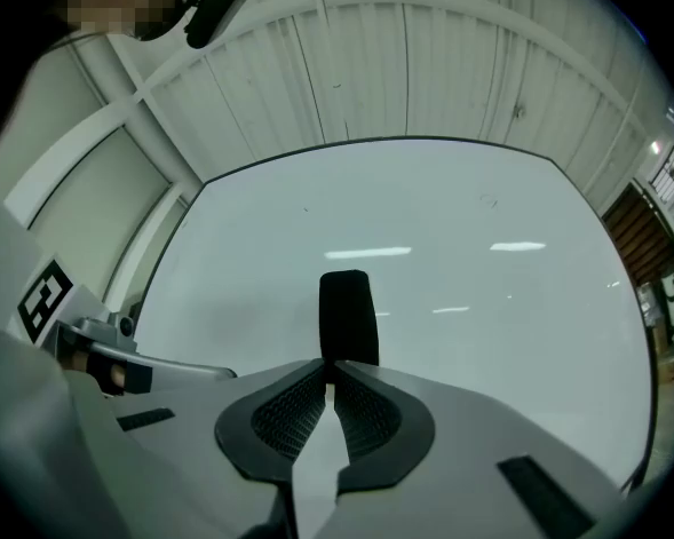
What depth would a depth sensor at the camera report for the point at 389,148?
about 0.360 meters
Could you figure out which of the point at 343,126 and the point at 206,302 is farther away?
the point at 343,126
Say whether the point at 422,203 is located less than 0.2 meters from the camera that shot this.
no
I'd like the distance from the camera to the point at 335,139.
about 1.327 meters
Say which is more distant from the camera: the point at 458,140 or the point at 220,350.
the point at 458,140
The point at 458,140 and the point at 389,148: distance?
about 0.210 meters
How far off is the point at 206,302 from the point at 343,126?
about 1.629 meters
